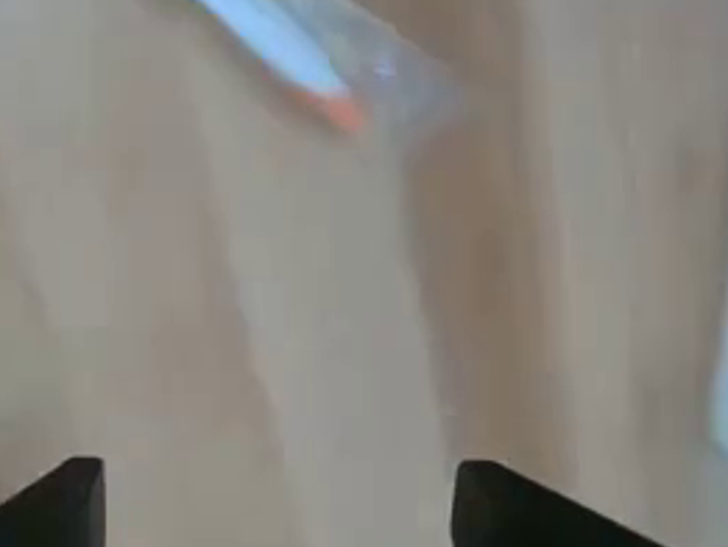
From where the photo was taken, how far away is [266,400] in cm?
21.0

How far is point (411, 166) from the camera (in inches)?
8.48

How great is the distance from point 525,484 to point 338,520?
0.451 ft

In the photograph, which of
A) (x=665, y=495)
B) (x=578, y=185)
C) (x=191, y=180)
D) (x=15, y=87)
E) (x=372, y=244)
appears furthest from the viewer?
(x=665, y=495)

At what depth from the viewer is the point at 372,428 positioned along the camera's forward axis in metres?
0.23

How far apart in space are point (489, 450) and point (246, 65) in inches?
4.87

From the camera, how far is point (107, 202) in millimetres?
179

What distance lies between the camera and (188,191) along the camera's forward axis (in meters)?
0.19

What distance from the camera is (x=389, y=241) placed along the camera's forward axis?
217 mm

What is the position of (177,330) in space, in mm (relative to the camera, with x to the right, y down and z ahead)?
(-41, 12, 194)

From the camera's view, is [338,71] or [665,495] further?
[665,495]

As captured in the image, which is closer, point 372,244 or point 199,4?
point 199,4

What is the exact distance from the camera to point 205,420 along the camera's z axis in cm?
20.3

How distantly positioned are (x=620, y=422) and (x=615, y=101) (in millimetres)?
91

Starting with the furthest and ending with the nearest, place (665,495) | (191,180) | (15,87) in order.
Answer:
(665,495) → (191,180) → (15,87)

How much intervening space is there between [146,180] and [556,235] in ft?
0.36

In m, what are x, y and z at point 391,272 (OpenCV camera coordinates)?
(0.006, 0.000, 0.220)

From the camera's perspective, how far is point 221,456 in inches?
8.17

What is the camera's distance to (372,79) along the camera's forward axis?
20.5 cm

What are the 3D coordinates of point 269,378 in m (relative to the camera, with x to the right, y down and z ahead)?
(-0.022, 0.024, 0.209)

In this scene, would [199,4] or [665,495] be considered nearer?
[199,4]

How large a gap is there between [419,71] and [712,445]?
0.16 metres

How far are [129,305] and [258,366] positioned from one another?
3.5cm
